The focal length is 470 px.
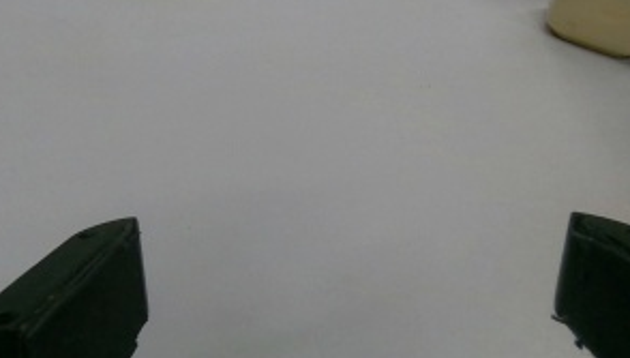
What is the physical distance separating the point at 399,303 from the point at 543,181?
12.3 centimetres

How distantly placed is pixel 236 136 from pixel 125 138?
54 millimetres

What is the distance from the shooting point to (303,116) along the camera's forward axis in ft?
0.855

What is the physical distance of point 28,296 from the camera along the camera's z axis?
63 millimetres

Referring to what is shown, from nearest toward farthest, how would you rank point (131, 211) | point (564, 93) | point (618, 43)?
1. point (131, 211)
2. point (564, 93)
3. point (618, 43)

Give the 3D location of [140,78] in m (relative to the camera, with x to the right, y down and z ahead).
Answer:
(-0.098, -0.056, 0.262)

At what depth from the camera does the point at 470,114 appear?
0.289 m

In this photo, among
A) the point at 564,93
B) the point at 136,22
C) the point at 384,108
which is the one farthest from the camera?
the point at 564,93

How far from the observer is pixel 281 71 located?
0.289 meters

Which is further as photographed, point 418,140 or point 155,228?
point 418,140

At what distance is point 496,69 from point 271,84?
0.545 ft

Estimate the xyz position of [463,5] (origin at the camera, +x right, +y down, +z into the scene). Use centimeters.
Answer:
(12.8, -14.9, 41.3)

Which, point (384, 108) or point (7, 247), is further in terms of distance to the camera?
point (384, 108)

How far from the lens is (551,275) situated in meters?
0.206

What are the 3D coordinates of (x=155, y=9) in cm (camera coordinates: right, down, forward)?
(-10.9, -11.5, 32.0)

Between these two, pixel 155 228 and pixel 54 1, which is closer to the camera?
pixel 155 228

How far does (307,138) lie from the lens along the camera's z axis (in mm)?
247

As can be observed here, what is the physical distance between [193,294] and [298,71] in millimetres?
167

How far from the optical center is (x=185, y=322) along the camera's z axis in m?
0.162

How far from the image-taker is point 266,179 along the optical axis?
0.221 m

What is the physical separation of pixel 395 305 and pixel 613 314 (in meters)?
0.107

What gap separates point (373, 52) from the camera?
325 mm

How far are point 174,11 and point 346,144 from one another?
0.165m
